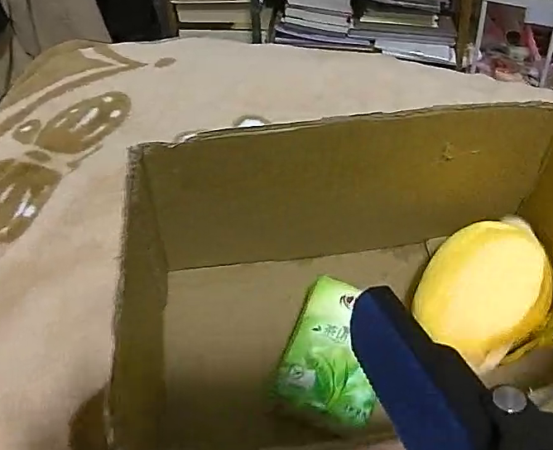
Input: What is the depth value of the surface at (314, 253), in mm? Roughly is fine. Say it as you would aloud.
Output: three hundred twelve millimetres
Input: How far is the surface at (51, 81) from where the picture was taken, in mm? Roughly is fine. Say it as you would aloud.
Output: four hundred ninety millimetres
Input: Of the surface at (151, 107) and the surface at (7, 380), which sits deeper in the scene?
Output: the surface at (151, 107)
